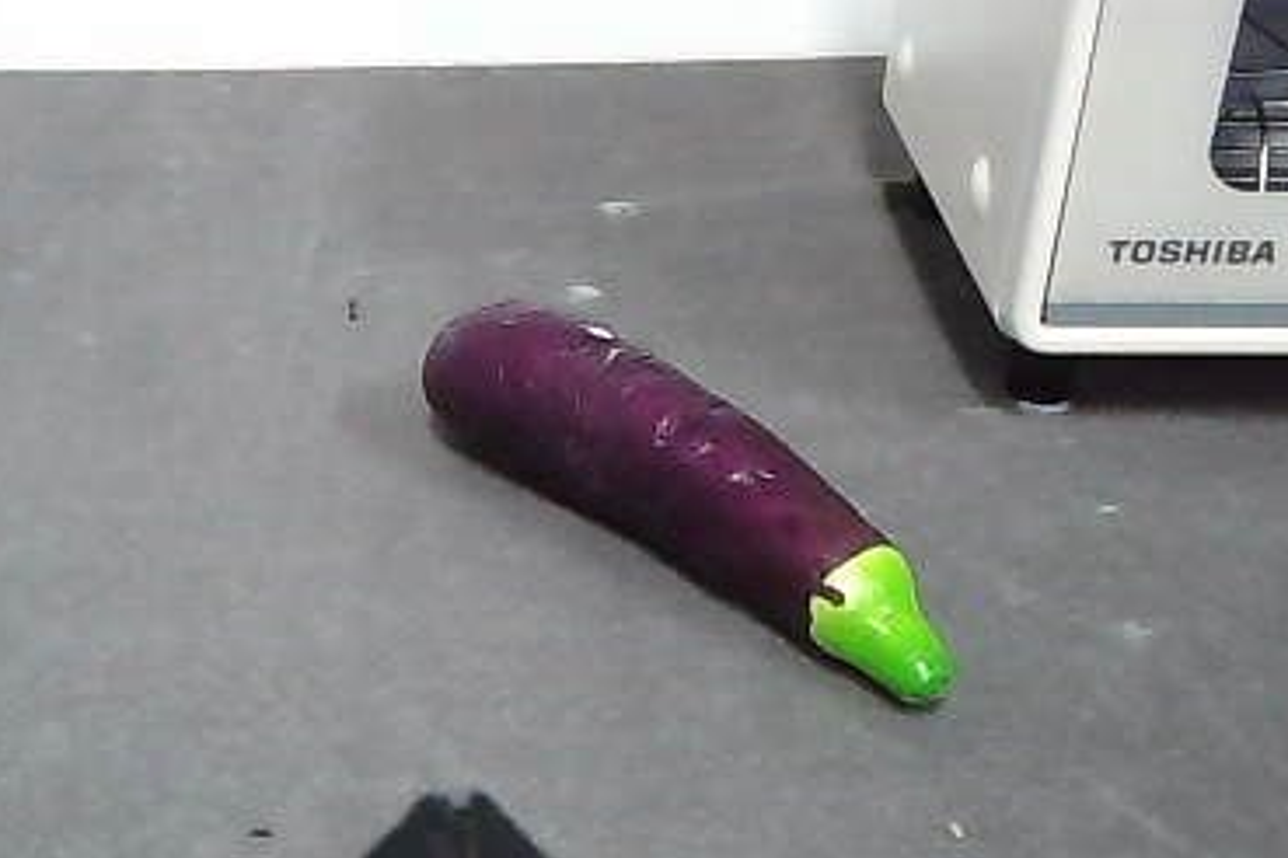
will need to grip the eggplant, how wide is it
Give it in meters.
roughly 0.039 m
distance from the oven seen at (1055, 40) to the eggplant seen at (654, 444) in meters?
That's roughly 0.141 m.
